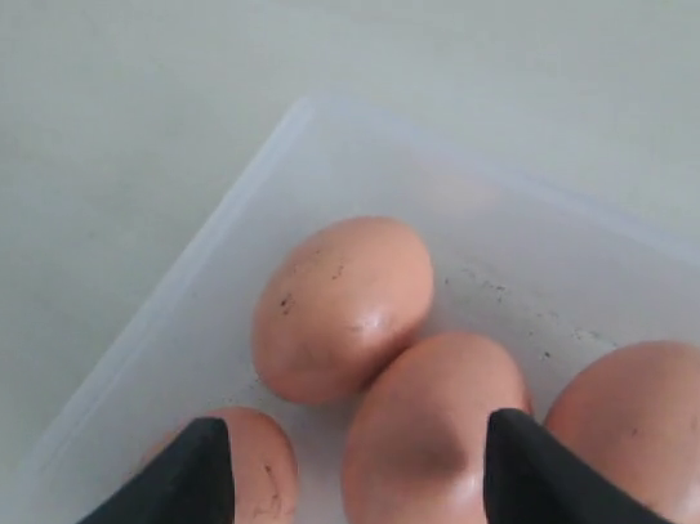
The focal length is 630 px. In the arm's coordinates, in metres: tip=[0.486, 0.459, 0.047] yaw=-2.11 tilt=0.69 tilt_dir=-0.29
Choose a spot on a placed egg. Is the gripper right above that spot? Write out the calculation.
Placed egg: pixel (343, 305)
Spot straight below the gripper: (370, 466)
Offset right in the image ≈ -0.007 m
Offset up in the image ≈ 0.038 m
Image right, in the arm's axes = (cos(yaw), sin(yaw)) = (cos(-2.11), sin(-2.11)) = (-0.513, -0.858)
Image up, in the arm's axes = (-sin(yaw), cos(yaw)) = (0.858, -0.513)
Move = offset right * image right + offset up * image up = -0.007 * (-0.513, -0.858) + 0.038 * (0.858, -0.513) = (0.036, -0.013) m
New position = tip + move = (0.486, 0.459) + (0.036, -0.013) = (0.522, 0.446) m
Distance to move = sqrt(0.036^2 + (-0.013)^2) = 0.038 m
Lined up (within 0.02 m)? 0.038 >= 0.02, so no
